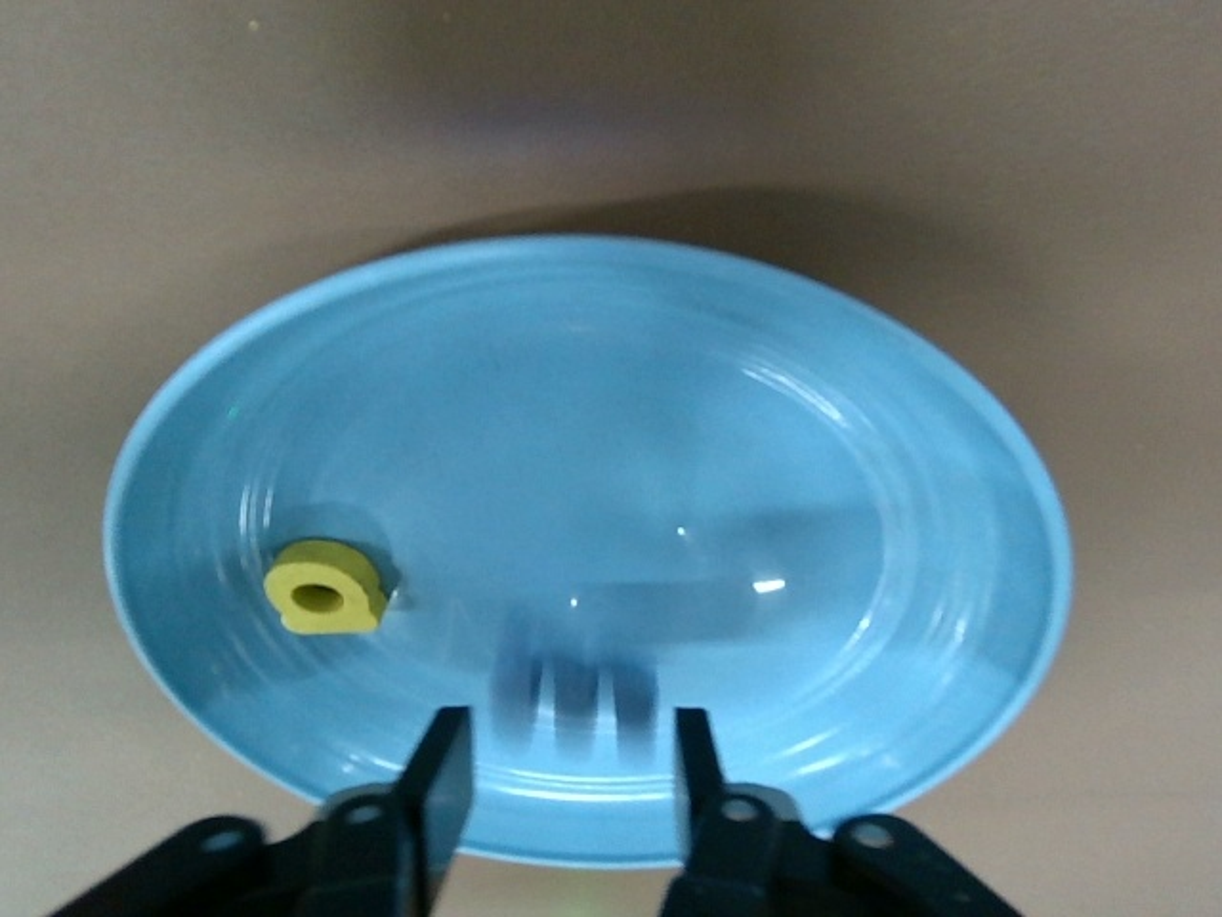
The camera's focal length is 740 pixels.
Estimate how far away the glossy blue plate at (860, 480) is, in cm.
14.0
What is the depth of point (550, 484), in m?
0.156
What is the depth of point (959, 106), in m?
0.112
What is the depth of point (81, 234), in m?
0.128
